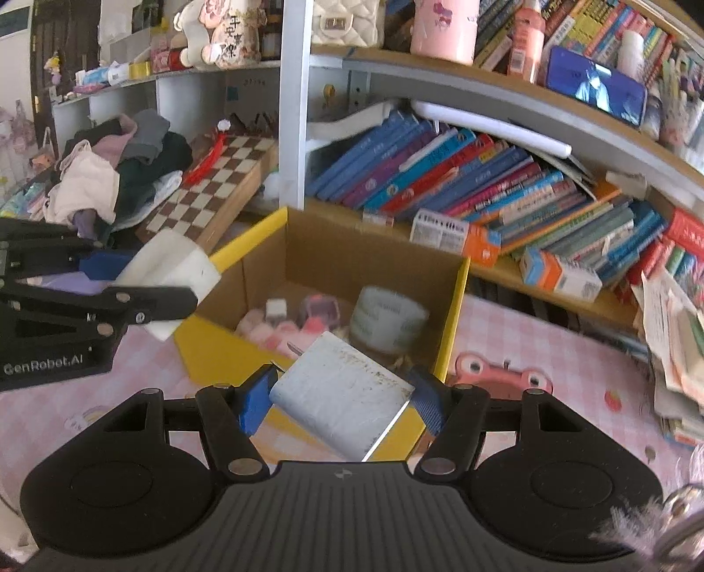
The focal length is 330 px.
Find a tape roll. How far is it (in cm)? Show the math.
Location: (387, 319)
Endpoints: (353, 308), (418, 335)
Span in pixels = √((418 − 353)² + (335 − 308)²) = 70 px
True span ≈ 7.6 cm
Distance = focal length × true span / span in pixels = 330 × 7.6 / 70 = 35.8 cm
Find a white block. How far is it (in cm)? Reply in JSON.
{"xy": [172, 273], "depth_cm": 15.3}
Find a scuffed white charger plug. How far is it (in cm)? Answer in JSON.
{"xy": [339, 396], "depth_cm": 12.0}
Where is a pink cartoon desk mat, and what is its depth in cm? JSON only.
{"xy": [550, 352], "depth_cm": 39.8}
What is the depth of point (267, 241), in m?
0.39
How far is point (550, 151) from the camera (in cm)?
32.6
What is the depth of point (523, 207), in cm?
46.2
